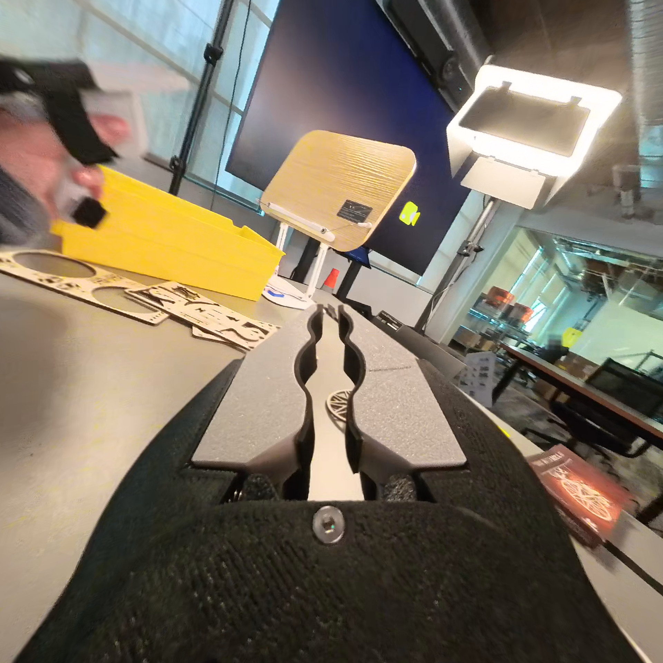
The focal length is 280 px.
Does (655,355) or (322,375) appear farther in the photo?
(655,355)

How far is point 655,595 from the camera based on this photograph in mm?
258

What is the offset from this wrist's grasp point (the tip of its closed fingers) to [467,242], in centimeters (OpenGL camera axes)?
(35.4, 21.6, -56.8)

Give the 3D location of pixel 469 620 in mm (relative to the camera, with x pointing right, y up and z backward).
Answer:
(20, -41, -40)

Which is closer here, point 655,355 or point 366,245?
point 366,245

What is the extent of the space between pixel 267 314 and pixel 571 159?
1.724 feet

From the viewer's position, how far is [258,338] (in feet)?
1.187

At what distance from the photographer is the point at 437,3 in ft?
6.878

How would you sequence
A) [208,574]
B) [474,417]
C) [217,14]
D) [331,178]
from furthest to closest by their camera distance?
[217,14] → [331,178] → [474,417] → [208,574]

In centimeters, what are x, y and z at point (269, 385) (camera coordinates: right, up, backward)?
(-1.9, -1.7, -8.6)

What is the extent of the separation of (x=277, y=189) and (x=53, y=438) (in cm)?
66.5

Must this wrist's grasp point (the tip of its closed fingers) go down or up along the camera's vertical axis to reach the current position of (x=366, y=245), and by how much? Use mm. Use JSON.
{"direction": "up", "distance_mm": 577}

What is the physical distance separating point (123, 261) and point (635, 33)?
309.9cm

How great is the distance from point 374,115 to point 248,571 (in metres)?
1.910

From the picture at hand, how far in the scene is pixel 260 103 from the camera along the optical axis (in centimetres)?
124.1

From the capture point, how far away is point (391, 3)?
1235mm

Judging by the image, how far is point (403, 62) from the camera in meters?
1.442

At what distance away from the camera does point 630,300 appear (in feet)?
15.752

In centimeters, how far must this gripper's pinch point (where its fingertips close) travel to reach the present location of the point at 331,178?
55.6

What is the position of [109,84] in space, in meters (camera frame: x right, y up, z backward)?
(-0.154, 0.171, -0.193)

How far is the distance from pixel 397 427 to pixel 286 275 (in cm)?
295.4

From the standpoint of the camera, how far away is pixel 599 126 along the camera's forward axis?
1.364 ft

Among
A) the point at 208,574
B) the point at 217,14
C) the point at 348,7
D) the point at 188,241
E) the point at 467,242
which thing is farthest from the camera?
the point at 217,14

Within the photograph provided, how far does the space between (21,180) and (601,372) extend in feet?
11.312

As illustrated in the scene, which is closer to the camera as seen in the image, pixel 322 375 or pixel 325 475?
pixel 325 475

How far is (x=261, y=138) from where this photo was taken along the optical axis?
131.4 cm

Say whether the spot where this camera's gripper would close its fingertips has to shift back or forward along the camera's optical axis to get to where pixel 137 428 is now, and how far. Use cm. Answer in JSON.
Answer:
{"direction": "forward", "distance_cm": 2.2}
